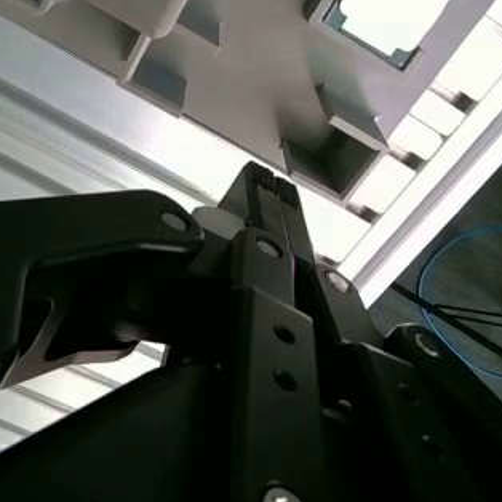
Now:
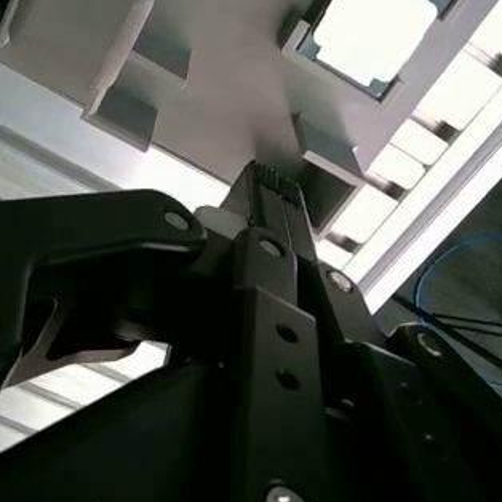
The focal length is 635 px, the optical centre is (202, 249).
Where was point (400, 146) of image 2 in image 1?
[419, 117]
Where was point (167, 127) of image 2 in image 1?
[194, 97]
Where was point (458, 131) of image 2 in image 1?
[474, 102]
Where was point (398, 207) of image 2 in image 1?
[414, 180]
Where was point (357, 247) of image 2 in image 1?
[375, 217]
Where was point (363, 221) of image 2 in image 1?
[383, 190]
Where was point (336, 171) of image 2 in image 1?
[361, 137]
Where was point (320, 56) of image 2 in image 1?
[345, 26]
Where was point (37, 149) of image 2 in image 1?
[68, 120]
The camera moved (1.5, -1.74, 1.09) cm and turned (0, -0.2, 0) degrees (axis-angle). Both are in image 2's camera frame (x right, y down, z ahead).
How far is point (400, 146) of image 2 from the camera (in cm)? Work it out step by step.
Same point in image 1: (419, 117)
Lens distortion: small
Without the rotation = (419, 117) rotated by (0, 0.2, 0) degrees = (421, 117)
Parallax in y = 117 − 146 = -29 px
Pixels from centre = 117 − 249 = -132 px
Depth = (focal length × move down − pixels from centre × move ahead) / parallax = (635 × (-1.74) − (-132) × 1.09) / (-29) = (-1104.9 − (-143.88)) / (-29) = -961.02 / (-29) = 33.1 cm
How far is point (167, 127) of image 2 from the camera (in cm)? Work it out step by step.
Same point in image 1: (194, 97)
Lens distortion: small
Without the rotation = (194, 97) rotated by (0, 0.2, 0) degrees = (196, 97)
Parallax in y = 97 − 127 = -30 px
Pixels from centre = 97 − 249 = -152 px
Depth = (focal length × move down − pixels from centre × move ahead) / parallax = (635 × (-1.74) − (-152) × 1.09) / (-30) = (-1104.9 − (-165.68)) / (-30) = -939.22 / (-30) = 31.3 cm
